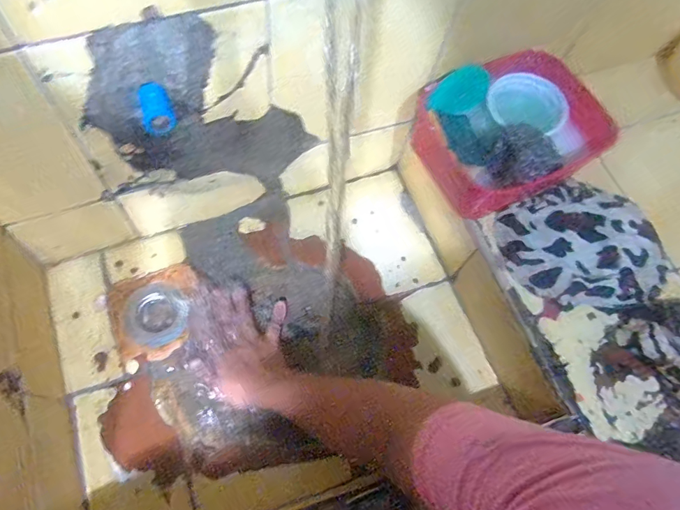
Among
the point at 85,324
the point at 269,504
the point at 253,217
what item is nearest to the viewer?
the point at 269,504

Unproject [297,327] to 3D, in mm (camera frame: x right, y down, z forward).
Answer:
(-58, 98, 555)

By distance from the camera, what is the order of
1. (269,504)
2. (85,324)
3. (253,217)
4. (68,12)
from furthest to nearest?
(253,217)
(85,324)
(269,504)
(68,12)

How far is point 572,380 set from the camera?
0.455m

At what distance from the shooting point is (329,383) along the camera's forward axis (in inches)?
20.21

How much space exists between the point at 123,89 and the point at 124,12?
0.070m

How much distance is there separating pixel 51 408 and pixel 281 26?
455 mm

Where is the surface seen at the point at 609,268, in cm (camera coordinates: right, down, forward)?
(29.6, 1.8, 50.6)

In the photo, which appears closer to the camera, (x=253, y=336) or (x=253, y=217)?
(x=253, y=336)

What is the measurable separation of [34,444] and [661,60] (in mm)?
884

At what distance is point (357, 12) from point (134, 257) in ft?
1.319

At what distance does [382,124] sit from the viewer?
0.574 m

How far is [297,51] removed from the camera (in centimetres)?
42.9

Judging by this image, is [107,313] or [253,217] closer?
[107,313]

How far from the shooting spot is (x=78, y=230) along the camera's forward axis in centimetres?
51.8

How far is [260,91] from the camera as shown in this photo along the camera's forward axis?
17.64 inches

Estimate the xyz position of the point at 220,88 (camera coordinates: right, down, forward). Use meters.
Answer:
(-0.118, -0.160, 0.422)

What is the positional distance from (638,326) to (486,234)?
178 millimetres

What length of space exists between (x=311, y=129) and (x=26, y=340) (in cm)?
40.7

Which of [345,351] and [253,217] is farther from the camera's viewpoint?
[253,217]

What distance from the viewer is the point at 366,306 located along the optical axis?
57.4 cm

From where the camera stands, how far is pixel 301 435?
0.463m

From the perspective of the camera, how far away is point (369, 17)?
428 mm
